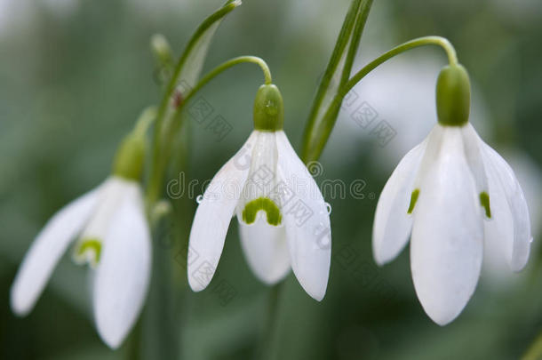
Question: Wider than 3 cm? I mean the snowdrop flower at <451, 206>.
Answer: no

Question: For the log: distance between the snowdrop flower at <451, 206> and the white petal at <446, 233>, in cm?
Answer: 0.3 cm

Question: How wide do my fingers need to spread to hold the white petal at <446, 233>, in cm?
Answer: 0.8 cm

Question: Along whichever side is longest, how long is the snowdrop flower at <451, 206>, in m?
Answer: 0.032 m

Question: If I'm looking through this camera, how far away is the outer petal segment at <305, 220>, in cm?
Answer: 12.0 cm

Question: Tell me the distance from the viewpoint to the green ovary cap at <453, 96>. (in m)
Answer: 0.124 m

